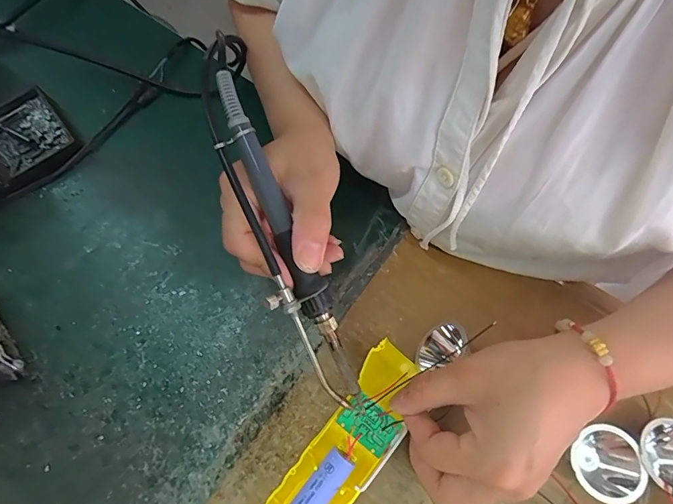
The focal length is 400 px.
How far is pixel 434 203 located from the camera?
0.26 m

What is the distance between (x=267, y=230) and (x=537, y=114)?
148 millimetres

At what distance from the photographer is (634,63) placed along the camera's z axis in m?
0.17

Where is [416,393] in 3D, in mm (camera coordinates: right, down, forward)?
(47, 84, 239)

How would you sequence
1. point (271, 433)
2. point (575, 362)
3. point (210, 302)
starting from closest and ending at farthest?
point (575, 362), point (271, 433), point (210, 302)

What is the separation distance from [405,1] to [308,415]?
0.842 feet

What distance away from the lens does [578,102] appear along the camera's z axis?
0.18 m

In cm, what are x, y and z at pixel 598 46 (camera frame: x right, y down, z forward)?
(10.7, -8.4, 17.2)

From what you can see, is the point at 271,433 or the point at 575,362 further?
the point at 271,433

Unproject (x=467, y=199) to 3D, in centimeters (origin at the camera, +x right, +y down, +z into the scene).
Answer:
(7.8, -3.1, 24.4)

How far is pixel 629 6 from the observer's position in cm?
16.1

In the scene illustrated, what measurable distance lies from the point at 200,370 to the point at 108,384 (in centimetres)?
6.5

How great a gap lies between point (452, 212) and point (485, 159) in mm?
41

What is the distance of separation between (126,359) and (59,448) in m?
0.07

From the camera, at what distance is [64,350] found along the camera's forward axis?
11.22 inches

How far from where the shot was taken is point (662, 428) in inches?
10.20

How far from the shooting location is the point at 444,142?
22.9 centimetres

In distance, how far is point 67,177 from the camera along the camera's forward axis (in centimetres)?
32.4

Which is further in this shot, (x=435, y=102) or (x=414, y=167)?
(x=414, y=167)

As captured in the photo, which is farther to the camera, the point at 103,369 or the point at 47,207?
the point at 47,207

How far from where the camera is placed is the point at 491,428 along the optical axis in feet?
0.67

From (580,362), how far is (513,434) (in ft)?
0.16

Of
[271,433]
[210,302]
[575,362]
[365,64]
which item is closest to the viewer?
[575,362]
